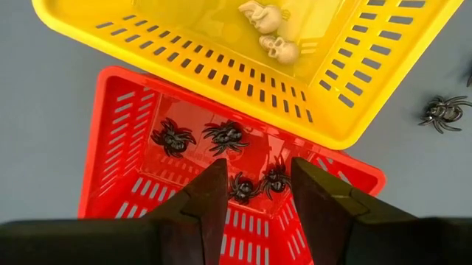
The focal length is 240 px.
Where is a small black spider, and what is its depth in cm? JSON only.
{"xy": [243, 191], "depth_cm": 19.9}
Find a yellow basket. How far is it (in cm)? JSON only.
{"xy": [186, 39], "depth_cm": 14.5}
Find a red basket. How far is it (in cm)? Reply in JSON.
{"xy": [135, 177], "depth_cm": 19.1}
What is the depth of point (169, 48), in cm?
12.6
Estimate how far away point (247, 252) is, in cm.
18.0
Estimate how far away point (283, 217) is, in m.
0.200
